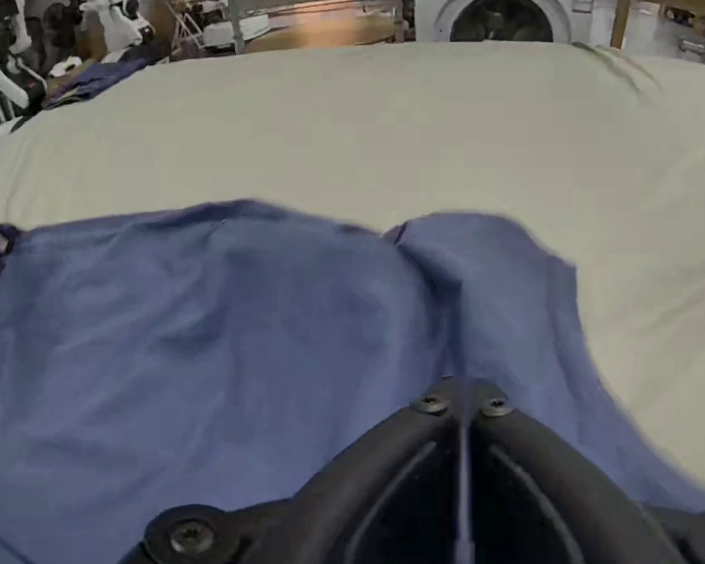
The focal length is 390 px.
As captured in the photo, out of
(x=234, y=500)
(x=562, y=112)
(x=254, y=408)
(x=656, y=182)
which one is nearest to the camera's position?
(x=234, y=500)

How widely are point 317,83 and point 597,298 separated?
546 millimetres

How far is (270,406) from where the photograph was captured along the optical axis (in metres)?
0.216

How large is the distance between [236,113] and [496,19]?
37.38 inches

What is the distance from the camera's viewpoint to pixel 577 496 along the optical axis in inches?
2.56

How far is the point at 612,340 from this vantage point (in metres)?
0.202

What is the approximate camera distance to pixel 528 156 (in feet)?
1.143

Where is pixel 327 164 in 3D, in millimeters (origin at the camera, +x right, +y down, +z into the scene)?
(-29, -120, 393)

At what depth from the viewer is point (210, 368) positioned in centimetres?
23.8

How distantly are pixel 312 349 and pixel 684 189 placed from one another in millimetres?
368

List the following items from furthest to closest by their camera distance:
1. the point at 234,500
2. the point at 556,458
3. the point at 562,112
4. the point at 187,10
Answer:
1. the point at 187,10
2. the point at 562,112
3. the point at 234,500
4. the point at 556,458

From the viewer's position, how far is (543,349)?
19.4 centimetres

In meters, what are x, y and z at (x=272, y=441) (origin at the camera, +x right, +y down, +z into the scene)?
(-0.047, 0.086, 0.203)

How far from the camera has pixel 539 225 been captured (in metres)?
0.281

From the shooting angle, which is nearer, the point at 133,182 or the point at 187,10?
the point at 133,182

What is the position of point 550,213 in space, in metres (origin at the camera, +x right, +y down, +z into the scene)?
(0.163, -0.054, 0.288)

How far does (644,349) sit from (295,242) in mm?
243

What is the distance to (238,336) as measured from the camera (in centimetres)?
25.0

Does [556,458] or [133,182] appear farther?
[133,182]

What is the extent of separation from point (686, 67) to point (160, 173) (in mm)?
995

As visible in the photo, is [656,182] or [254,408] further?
[656,182]

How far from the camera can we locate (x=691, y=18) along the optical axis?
9.962 ft

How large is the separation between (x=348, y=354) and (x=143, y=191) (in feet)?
1.133
